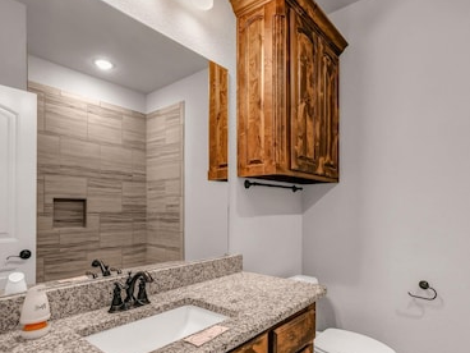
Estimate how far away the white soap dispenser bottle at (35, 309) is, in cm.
84.2
